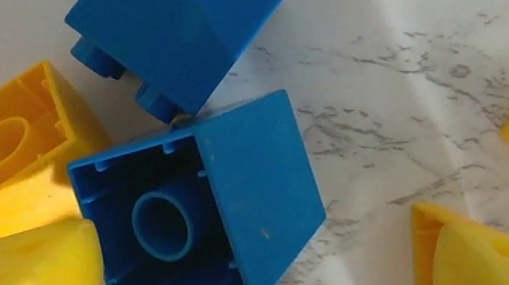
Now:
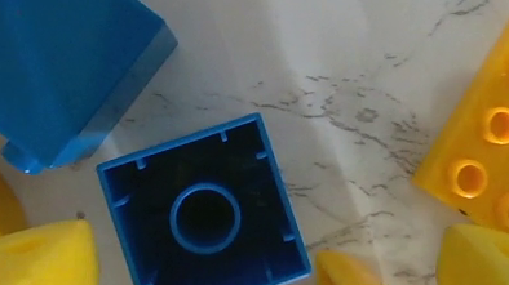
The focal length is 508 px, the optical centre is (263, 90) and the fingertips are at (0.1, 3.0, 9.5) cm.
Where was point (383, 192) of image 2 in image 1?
[474, 146]
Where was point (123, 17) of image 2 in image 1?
out of view
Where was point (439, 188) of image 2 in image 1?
out of view
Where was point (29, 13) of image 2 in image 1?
out of view
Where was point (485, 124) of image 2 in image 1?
out of view
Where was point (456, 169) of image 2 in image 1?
out of view
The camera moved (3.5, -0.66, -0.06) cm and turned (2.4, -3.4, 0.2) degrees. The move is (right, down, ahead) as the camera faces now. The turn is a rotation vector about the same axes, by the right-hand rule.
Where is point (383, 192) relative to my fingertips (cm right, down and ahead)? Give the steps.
Same point in image 1: (474, 146)
Lens distortion: small
Without the rotation = (474, 146) rotated by (-2.4, 3.4, -0.2) degrees = (512, 169)
Disparity in x = 512 - 383 = 129 px
Pixels from centre = 512 - 263 = 249 px
Depth = (focal length × move right - pixels from centre × move ahead) / disparity = (508 × 3.5 - 249 × (-0.06)) / 129 = (1778 - (-14.94)) / 129 = 1792.94 / 129 = 13.9 cm
Right of the camera = (x - centre x) × depth / focal length = (383 - 263) × 13.9 / 508 = 3.3 cm
Down from the camera = (y - centre y) × depth / focal length = (192 - 90) × 13.9 / 508 = 2.8 cm
Offset = (right, down, depth) - fingertips = (3.3, 2.8, 13.9) - (0.1, 3.0, 9.5) = (3.2, -0.2, 4.4) cm
Between the fingers? no
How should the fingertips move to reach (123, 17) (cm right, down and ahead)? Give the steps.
Same point in image 1: out of view, so can't triangulate
Depth ≈ 10.3 cm
Right of the camera = (x - centre x) × depth / focal length = (123 - 263) × 10.3 / 508 = -2.8 cm
Down from the camera = (y - centre y) × depth / focal length = (17 - 90) × 10.3 / 508 = -1.5 cm
Offset = (right, down, depth) - fingertips = (-2.8, -1.5, 10.3) - (0.1, 3.0, 9.5) = (-2.9, -4.5, 0.8) cm
Between the fingers? no
